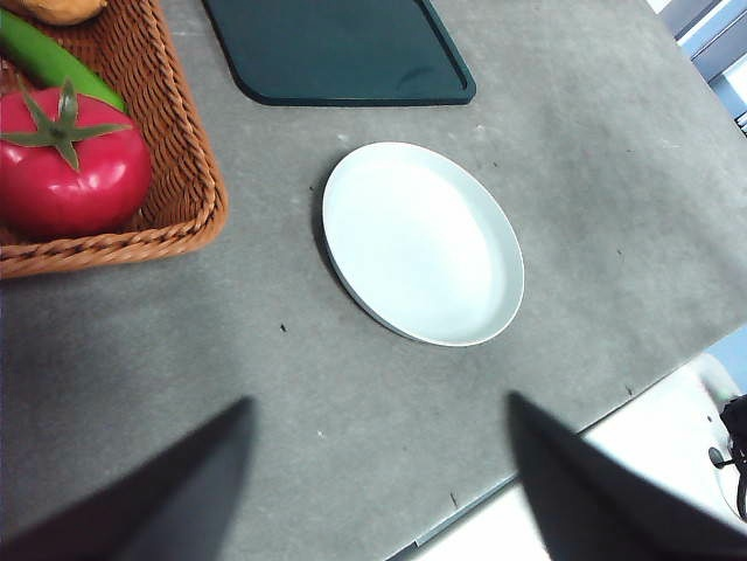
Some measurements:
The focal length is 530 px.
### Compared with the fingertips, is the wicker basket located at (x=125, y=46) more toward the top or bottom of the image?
top

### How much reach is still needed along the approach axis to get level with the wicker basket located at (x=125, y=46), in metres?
0.27 m

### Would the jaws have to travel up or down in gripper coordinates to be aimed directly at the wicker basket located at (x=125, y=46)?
up

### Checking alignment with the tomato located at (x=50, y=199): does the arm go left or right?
left

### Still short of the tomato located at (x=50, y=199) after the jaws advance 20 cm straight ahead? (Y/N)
N

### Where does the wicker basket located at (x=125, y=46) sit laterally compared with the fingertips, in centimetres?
17 cm left

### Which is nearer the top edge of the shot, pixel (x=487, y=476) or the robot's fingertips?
the robot's fingertips

